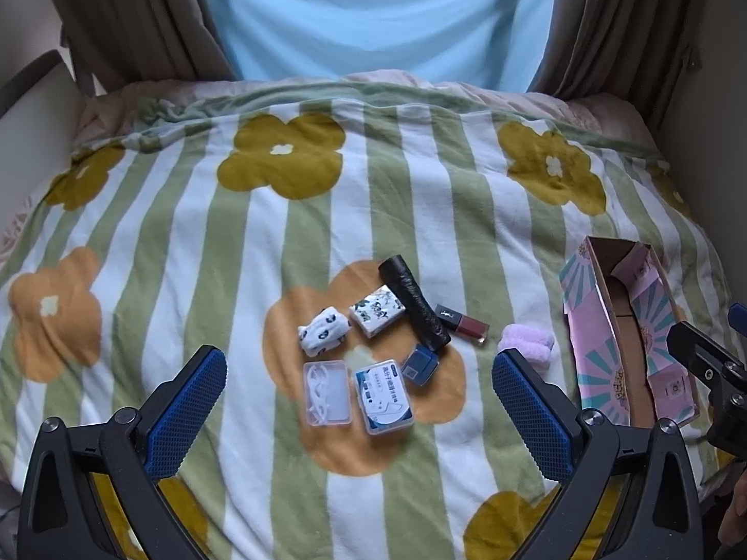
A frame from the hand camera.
To retreat from the pink sock roll near (528, 345), should a gripper at the image's centre head right or left in the picture?
Answer:
left
If the patterned tissue pack slides right in the image, does the sideways gap between it and the pink sock roll near (528, 345) get smaller?
Answer:
yes
